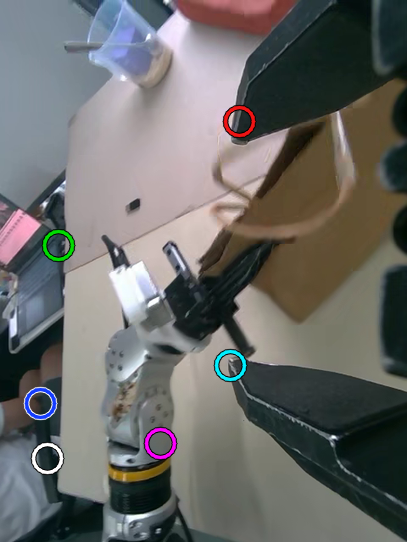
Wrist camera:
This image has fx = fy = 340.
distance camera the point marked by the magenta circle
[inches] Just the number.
11.5
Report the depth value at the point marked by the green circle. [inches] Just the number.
31.5
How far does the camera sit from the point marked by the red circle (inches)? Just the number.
3.7
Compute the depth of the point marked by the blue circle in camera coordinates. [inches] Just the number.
35.9
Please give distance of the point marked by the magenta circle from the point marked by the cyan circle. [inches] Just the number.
9.2
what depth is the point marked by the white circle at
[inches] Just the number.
32.6
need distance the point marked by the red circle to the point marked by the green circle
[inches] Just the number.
31.3
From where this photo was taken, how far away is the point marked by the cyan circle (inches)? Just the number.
3.9
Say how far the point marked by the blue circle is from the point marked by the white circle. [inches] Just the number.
5.8
